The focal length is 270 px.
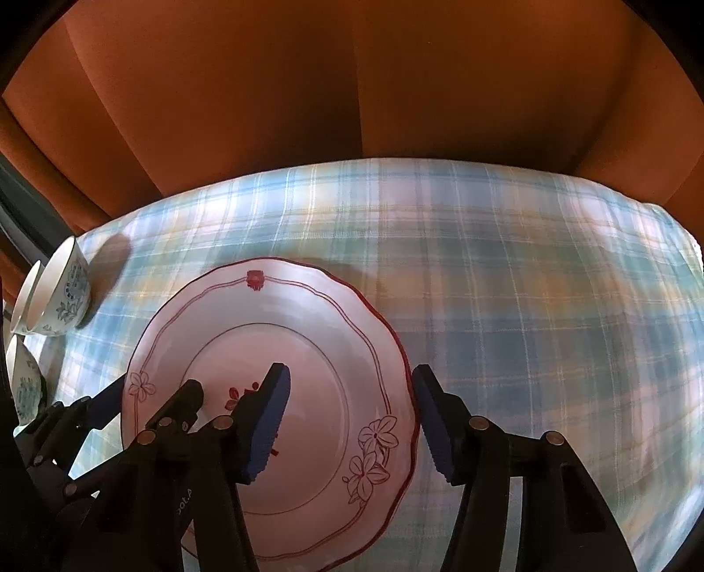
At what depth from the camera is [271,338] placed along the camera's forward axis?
0.15 metres

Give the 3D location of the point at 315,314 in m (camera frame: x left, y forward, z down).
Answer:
(0.018, 0.138, 0.007)

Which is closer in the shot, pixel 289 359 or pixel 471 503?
pixel 471 503

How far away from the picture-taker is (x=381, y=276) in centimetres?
17.5

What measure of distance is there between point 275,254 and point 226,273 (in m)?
0.05

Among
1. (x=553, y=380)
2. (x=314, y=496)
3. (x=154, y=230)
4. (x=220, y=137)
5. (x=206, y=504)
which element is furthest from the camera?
(x=154, y=230)

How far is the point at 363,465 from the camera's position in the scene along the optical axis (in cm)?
9.9

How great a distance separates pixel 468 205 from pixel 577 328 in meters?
0.12

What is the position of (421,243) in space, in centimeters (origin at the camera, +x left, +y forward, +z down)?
(-5.0, 18.3, -4.0)

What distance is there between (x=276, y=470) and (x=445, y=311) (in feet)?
0.43

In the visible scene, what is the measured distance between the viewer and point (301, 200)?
0.708 feet

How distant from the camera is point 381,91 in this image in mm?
156

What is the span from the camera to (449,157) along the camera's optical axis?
20.9cm

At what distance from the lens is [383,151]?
0.21 metres

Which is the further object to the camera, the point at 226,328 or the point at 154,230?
the point at 154,230

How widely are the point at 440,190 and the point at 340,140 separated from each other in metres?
0.10

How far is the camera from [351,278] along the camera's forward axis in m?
0.18
